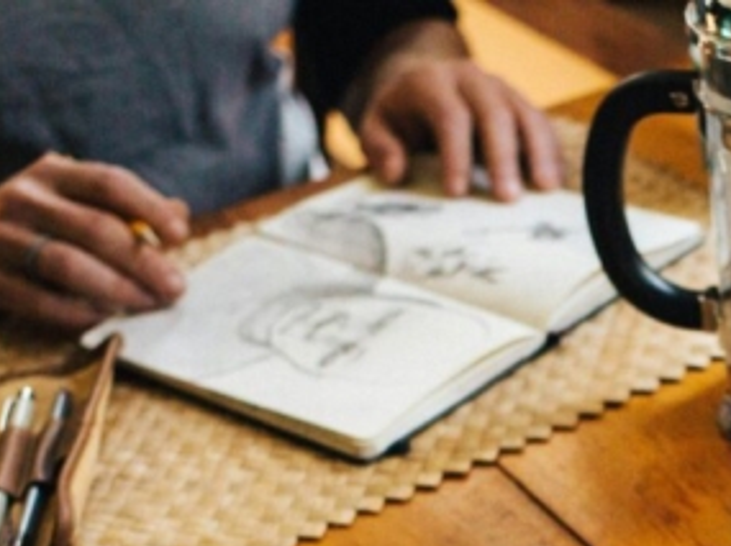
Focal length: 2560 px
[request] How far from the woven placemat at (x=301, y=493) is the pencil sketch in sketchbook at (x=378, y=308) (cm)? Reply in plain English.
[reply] The Euclidean distance from the pencil sketch in sketchbook at (x=378, y=308) to the woven placemat at (x=301, y=493) measures 15.9 cm.
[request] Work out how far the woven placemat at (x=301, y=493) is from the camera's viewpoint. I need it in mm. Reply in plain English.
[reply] In camera coordinates, the woven placemat at (x=301, y=493) has a depth of 1235 mm.
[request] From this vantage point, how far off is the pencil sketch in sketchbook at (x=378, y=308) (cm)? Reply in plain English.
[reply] The pencil sketch in sketchbook at (x=378, y=308) appears at a camera distance of 135.7 cm.
